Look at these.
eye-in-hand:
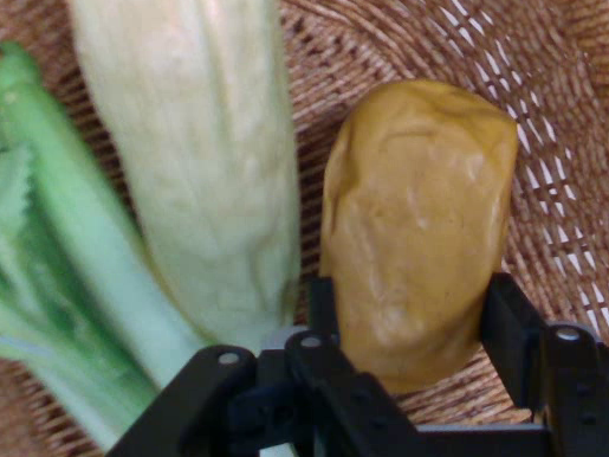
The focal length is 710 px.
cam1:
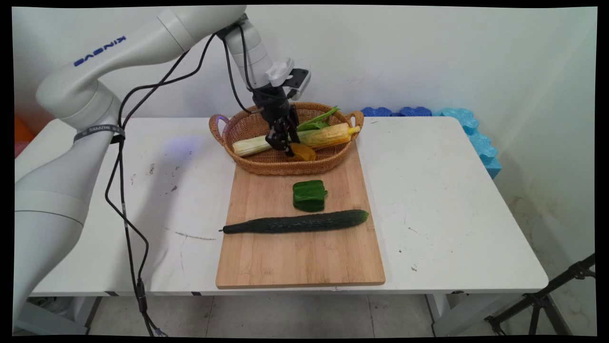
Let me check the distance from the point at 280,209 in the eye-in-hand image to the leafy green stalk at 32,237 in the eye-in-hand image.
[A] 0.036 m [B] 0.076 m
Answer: B
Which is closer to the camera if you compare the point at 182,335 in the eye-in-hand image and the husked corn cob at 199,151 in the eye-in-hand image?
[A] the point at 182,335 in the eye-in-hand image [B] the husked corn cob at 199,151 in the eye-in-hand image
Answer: B
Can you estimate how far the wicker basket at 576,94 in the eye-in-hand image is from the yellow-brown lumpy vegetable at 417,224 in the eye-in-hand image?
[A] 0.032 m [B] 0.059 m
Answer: B
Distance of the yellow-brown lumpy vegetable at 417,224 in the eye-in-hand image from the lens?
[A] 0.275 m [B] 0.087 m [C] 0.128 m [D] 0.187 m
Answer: D
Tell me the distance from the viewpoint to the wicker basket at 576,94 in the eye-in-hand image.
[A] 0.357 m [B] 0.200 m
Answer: B
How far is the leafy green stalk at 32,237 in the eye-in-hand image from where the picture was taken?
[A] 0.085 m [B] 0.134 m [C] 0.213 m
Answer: C
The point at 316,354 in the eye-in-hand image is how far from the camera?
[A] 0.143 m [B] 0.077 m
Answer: A
